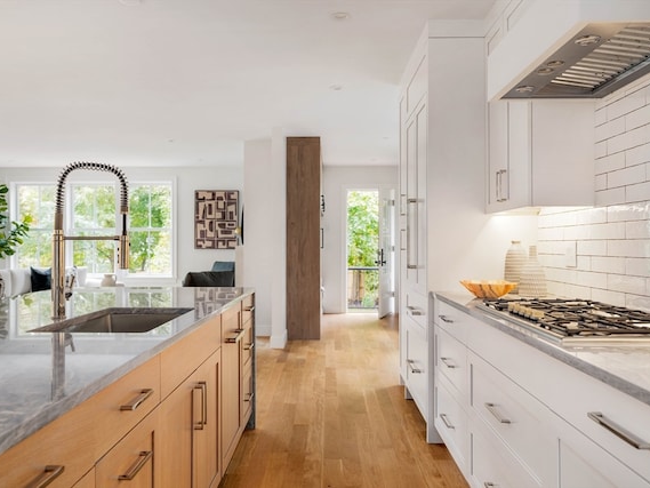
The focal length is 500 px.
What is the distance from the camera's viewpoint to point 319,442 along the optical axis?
9.45 ft

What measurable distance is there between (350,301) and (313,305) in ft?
8.38

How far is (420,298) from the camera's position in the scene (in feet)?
10.0

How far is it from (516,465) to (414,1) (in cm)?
230

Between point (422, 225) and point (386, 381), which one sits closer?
point (422, 225)

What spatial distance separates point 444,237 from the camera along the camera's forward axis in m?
2.82

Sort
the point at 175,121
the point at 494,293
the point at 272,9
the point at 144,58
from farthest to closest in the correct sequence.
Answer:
the point at 175,121
the point at 144,58
the point at 272,9
the point at 494,293

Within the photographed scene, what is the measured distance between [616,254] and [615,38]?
941 millimetres

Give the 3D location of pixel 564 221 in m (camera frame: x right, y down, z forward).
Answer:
(1.22, -0.12, 2.51)

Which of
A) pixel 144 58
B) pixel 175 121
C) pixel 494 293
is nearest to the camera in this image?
pixel 494 293

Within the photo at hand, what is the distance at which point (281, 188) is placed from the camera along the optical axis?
5580 mm

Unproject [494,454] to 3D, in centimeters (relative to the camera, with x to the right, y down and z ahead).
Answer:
(61, 75, 177)

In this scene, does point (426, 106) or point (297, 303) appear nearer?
point (426, 106)

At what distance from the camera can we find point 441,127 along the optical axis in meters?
2.81

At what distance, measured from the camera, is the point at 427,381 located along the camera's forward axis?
2813 mm

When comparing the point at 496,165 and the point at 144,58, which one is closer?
the point at 496,165

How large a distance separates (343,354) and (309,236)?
1.45 m

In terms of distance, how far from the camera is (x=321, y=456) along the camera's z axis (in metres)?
2.70

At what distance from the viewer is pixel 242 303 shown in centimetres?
271

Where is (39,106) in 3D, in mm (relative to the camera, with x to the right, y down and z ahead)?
(-2752, -1321, 4865)

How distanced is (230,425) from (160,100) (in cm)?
329

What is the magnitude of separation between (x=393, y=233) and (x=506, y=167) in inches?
200

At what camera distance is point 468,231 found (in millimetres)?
2817
